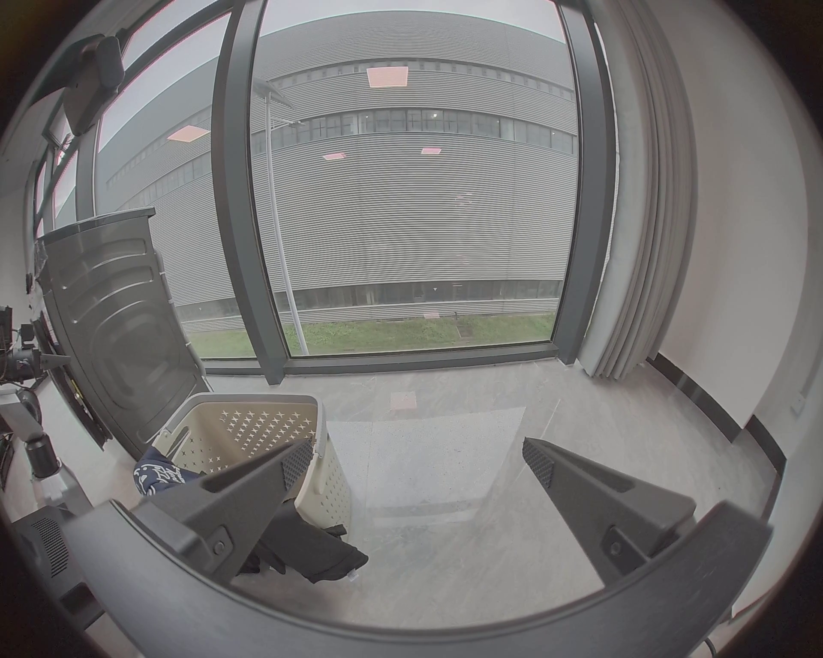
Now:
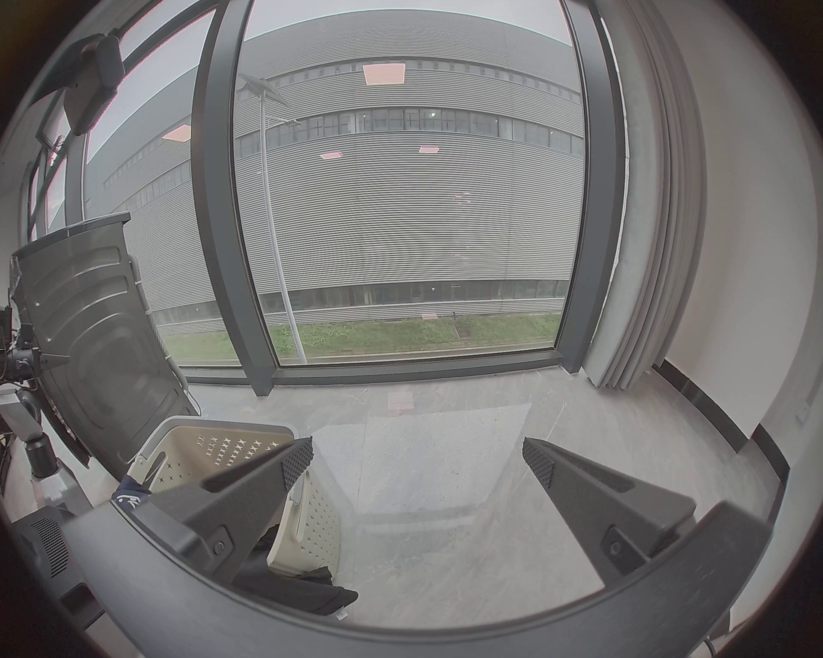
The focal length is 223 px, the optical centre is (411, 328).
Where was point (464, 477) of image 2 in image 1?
[465, 454]
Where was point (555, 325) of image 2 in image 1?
[553, 322]
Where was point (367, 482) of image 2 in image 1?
[375, 459]
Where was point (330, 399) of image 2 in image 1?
[340, 386]
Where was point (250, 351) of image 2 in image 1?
[265, 342]
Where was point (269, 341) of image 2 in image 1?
[281, 332]
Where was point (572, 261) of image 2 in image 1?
[567, 260]
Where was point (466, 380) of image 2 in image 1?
[467, 370]
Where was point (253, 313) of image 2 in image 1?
[267, 307]
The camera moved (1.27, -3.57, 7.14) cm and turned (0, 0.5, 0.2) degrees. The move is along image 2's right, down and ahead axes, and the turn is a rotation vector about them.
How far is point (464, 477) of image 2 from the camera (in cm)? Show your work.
Same point in image 1: (465, 454)
Lens distortion: too large to triangulate
Depth by eye ≈ 57.5 cm
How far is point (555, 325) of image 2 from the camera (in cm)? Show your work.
Same point in image 1: (553, 322)
Lens distortion: too large to triangulate
Depth by eye ≈ 102.6 cm
